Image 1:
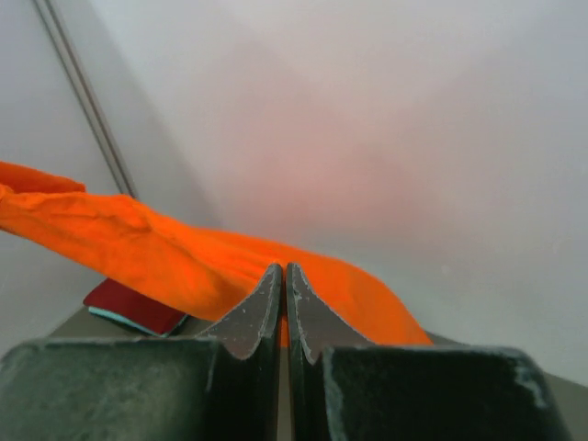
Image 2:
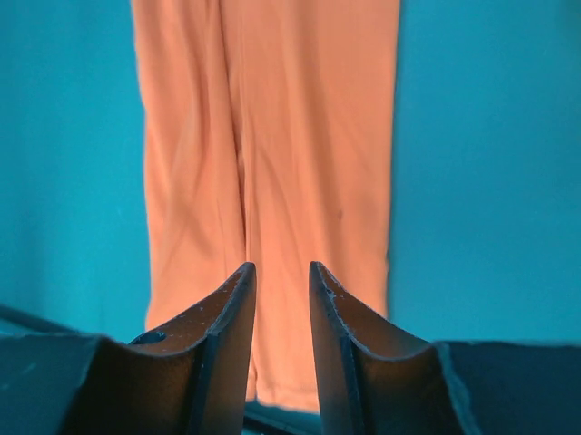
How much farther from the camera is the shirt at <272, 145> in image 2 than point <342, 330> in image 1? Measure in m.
0.174 m

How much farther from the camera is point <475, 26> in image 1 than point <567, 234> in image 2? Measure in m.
0.175 m

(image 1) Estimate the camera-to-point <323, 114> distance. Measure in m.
Around 0.533 m

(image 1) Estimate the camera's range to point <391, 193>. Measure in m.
Around 0.555 m

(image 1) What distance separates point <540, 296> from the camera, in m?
Around 0.531 m

